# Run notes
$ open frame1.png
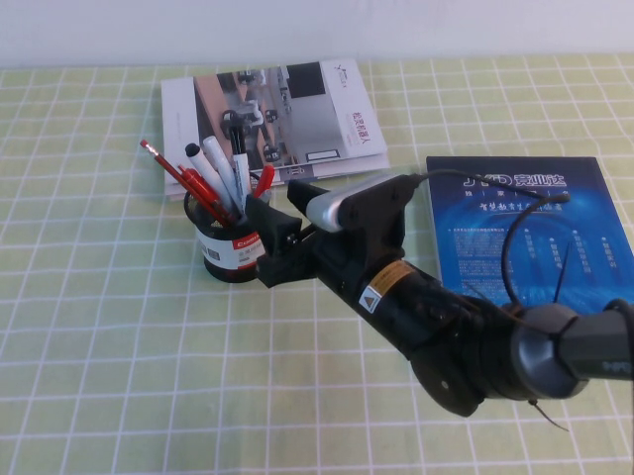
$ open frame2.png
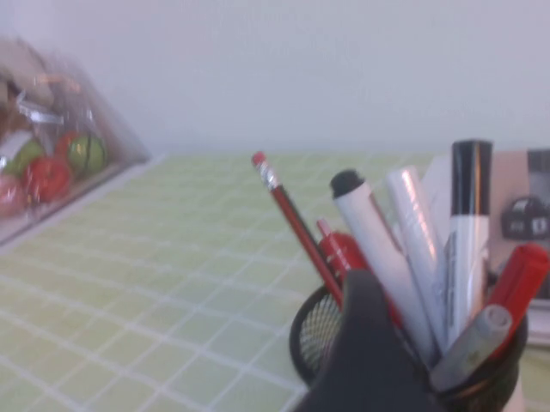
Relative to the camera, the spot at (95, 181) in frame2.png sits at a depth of 96.5 cm.
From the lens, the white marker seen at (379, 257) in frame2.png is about 22.9 cm away.
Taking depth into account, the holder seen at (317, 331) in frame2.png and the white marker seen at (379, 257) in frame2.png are 4.5 cm apart.
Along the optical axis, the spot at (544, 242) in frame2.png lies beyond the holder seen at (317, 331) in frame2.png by 11.9 cm.
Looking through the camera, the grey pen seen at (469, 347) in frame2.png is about 17.6 cm away.
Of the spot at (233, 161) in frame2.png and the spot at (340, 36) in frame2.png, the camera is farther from the spot at (233, 161) in frame2.png.
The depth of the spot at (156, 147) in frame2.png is 95.3 cm.
